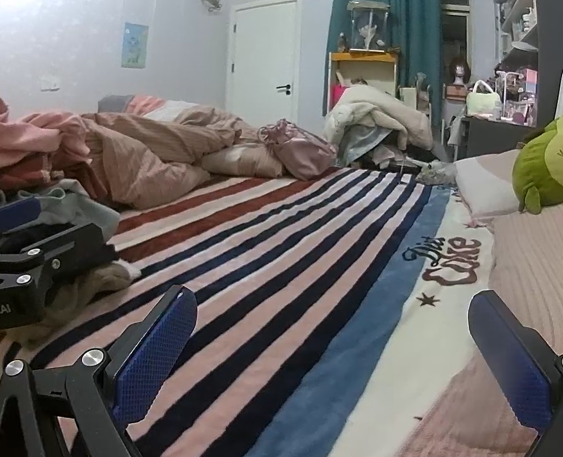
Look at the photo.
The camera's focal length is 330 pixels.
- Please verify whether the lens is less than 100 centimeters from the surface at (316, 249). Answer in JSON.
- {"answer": true}
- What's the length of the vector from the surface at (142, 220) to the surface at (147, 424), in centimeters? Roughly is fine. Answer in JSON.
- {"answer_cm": 61}
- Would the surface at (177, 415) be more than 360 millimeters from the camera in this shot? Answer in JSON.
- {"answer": false}
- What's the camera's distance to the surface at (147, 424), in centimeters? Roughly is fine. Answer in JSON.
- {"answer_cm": 26}
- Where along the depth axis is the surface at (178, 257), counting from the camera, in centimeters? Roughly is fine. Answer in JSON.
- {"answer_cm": 62}
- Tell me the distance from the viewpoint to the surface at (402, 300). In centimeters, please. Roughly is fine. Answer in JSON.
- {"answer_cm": 47}
